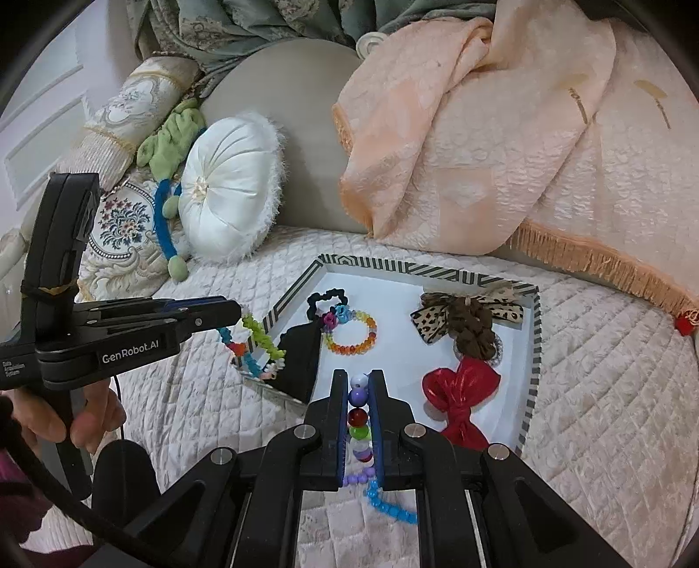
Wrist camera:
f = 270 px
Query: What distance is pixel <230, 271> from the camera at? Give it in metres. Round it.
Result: As far as I can tell, pixel <230, 271> is 0.58 meters from the camera.
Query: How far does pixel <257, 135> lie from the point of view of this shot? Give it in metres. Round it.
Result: The distance from the camera to pixel <257, 135> is 0.48 meters.
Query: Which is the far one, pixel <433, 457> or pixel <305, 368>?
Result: Between pixel <433, 457> and pixel <305, 368>, the greater distance from the camera belongs to pixel <305, 368>.
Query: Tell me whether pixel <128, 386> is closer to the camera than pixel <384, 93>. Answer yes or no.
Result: No.
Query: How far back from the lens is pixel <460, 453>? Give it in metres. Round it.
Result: The camera depth at pixel <460, 453> is 0.06 meters.
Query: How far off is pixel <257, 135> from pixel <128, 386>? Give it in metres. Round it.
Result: As the crow flies, pixel <128, 386> to pixel <257, 135> is 0.58 meters.
